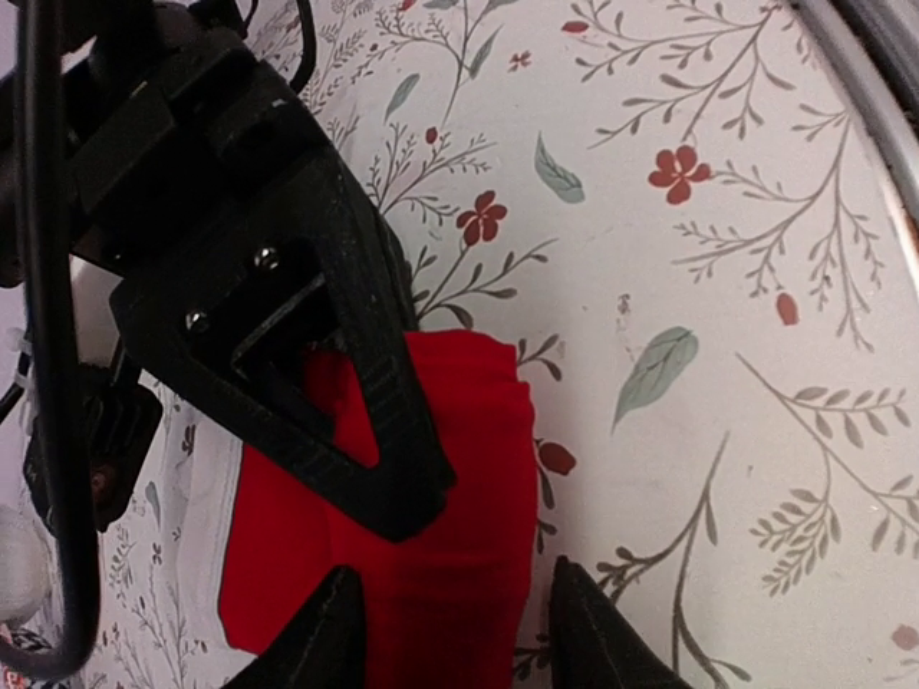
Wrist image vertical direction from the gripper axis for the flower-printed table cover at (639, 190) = up
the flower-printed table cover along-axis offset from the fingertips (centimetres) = 7.2
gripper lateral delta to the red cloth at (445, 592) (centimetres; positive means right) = -0.2
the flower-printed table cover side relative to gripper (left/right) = right
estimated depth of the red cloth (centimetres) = 9.0
